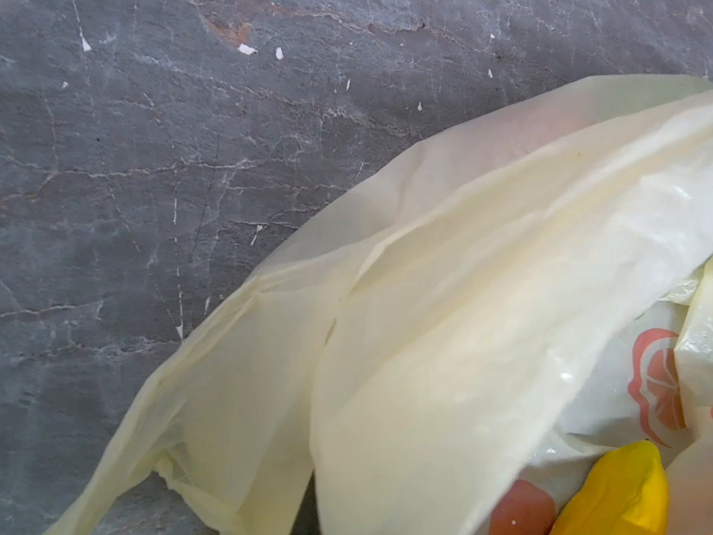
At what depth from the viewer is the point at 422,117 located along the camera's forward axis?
0.193 metres

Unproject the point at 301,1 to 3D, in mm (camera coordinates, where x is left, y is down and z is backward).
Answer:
(26, -116, -175)

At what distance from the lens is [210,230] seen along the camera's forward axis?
143 mm

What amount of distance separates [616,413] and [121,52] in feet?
0.935

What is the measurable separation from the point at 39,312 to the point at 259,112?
0.341 ft

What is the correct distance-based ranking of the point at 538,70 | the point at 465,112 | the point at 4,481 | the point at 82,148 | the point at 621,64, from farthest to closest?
the point at 621,64 → the point at 538,70 → the point at 465,112 → the point at 82,148 → the point at 4,481

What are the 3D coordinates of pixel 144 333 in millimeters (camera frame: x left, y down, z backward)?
(73, 21, -129)

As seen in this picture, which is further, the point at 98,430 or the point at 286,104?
the point at 286,104

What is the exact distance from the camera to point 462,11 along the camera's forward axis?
0.716 feet

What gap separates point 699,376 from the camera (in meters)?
0.223

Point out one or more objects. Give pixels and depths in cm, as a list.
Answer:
- banana (607,513): 17.2 cm

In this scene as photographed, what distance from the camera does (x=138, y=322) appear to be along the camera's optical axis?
0.422ft

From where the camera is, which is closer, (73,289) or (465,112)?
(73,289)

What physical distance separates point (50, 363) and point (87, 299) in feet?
0.068

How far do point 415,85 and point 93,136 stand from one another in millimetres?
146

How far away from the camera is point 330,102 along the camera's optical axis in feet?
0.568

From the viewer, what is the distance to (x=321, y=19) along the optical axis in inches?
7.01

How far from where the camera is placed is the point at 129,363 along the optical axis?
12.6 cm
